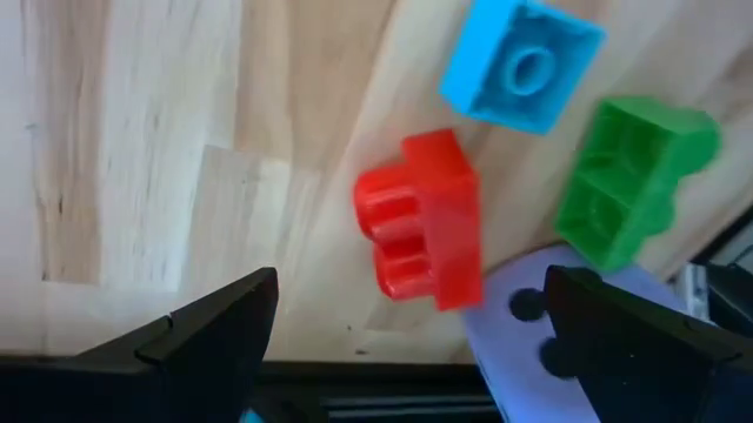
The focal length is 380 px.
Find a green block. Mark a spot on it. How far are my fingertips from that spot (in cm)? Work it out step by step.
Where the fingertips would meet: pixel (415, 281), depth ≈ 11.0 cm
Green block: pixel (652, 142), depth ≈ 12.9 cm
Forward = object depth - fingertip depth = 12.9 - 11.0 = 1.9 cm
Right of the fingertips ≈ 8.3 cm
Down from the fingertips ≈ -4.4 cm
Straight-line distance = √(forward² + right² + down²) = √(1.9² + 8.3² + (-4.4)²) = 9.6 cm
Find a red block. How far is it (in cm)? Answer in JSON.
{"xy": [414, 195], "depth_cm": 11.6}
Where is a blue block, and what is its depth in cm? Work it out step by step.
Pixel: (526, 47)
Edges: (458, 41), (574, 87)
Size in pixels = √((574 - 458)² + (87 - 41)²) = 125 px
Physical size ≈ 3.6 cm
Depth = focal length · physical size / size in pixels = 380 · 3.6 / 125 = 10.9 cm
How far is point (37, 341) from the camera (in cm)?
15.1
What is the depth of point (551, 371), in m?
0.14
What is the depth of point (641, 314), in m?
0.07
